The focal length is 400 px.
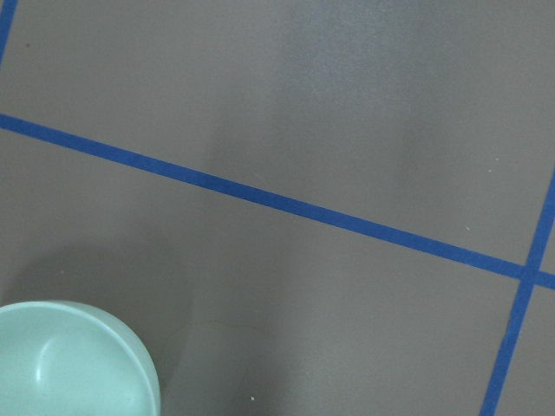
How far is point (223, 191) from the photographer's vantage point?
281 millimetres

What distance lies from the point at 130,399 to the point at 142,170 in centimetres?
16.0

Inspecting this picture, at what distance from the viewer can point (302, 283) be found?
28.0 centimetres

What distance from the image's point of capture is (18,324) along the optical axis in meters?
0.250

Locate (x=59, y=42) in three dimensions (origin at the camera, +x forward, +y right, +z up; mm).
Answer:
(282, -154, 116)

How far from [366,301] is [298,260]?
2.17 inches

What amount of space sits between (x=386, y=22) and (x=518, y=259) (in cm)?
18.8

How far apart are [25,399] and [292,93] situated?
11.03 inches

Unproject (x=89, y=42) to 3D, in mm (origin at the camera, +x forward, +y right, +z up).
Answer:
(281, -132, 115)

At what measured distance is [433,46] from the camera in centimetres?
27.5

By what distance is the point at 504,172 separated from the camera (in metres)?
0.275

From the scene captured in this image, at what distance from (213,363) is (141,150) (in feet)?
0.522

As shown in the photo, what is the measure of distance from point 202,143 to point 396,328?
18.8cm

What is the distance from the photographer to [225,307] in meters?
0.282

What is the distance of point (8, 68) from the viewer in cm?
28.3

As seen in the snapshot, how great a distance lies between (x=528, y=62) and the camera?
27.3cm

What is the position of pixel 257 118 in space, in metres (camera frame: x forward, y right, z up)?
(0.279, -0.014, 0.062)

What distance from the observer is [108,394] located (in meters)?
0.280
